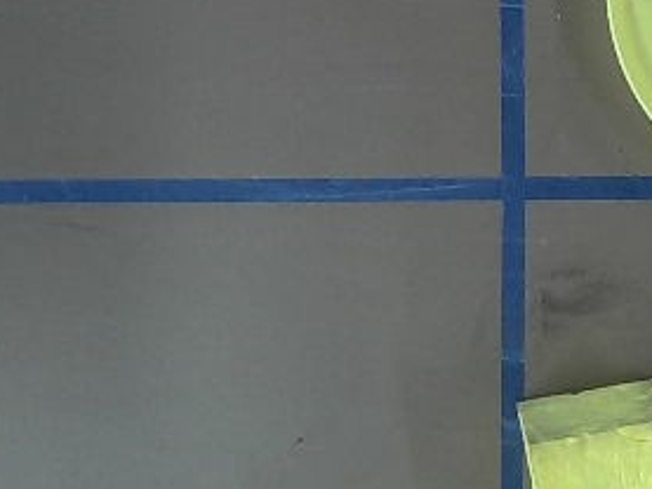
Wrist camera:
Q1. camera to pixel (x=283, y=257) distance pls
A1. around 0.476 m

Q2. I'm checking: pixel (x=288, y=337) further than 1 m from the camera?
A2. no

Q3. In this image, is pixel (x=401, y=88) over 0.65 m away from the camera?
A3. no

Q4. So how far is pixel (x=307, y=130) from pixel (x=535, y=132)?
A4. around 0.097 m

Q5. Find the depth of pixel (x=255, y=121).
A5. around 0.469 m

